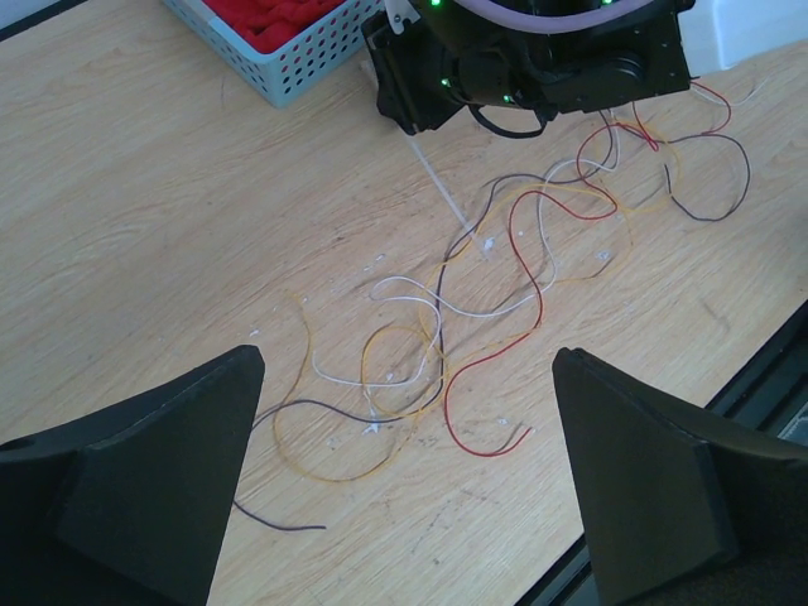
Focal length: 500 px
What's the horizontal offset of the basket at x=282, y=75 from the tool tip in this view, in cm?
left: 10.5
I need the approach-axis distance from the fingertips to the basket. (Unit: cm)
36.3
